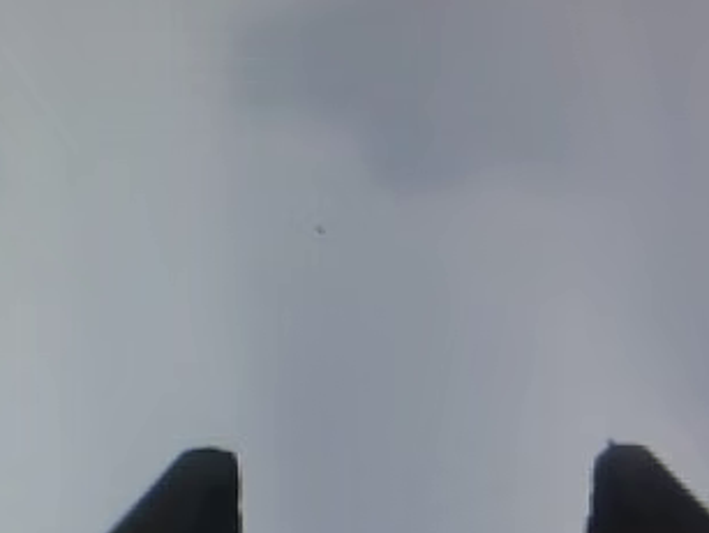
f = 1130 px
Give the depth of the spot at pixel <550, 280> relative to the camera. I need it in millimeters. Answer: Roughly 288 millimeters from the viewpoint.
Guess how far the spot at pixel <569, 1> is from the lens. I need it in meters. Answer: Around 0.287 meters.
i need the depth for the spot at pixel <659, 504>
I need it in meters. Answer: I'd estimate 0.102 meters.
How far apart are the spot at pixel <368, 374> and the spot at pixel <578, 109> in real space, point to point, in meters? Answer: Best guess: 0.087 meters.
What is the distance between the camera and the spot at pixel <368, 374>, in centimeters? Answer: Roughly 28.0 centimeters from the viewpoint.
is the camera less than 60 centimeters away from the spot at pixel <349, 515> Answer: yep
